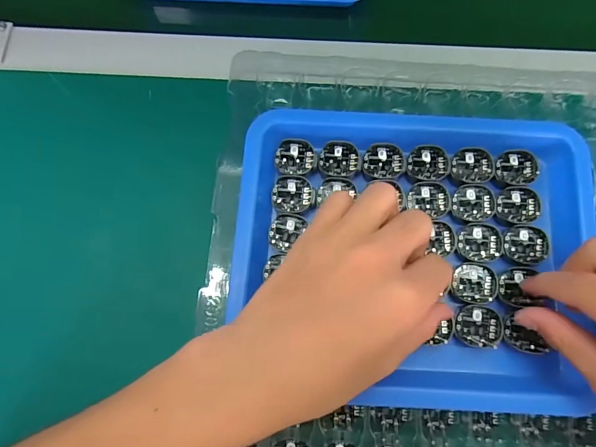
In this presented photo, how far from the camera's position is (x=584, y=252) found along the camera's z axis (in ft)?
0.598

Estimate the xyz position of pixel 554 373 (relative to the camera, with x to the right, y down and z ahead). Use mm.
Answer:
(148, 87, 206)

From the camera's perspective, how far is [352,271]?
158mm

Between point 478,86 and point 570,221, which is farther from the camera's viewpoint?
point 478,86

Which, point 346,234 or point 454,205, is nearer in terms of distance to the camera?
point 346,234

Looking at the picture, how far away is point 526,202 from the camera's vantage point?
23.6 cm

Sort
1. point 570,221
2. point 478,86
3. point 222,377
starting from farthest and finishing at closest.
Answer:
1. point 478,86
2. point 570,221
3. point 222,377

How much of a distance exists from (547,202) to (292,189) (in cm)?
17.4

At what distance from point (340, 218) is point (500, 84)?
0.188 meters

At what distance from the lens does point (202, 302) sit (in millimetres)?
254

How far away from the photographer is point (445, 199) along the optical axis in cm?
24.3

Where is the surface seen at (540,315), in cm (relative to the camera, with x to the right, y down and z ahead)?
(13.1, 4.9, 19.2)

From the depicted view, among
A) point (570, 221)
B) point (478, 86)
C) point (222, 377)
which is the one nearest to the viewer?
point (222, 377)

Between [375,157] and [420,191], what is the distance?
3.8 cm

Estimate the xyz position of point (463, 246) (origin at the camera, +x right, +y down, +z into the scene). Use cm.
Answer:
(10.6, 1.5, 23.5)

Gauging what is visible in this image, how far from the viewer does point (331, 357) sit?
0.498ft

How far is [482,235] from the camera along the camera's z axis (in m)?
0.234

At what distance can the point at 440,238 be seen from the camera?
0.782ft

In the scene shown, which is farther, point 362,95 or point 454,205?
point 362,95

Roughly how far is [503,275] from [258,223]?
6.22 inches

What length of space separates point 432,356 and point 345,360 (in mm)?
99

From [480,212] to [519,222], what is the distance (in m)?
0.026

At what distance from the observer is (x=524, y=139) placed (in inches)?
9.53
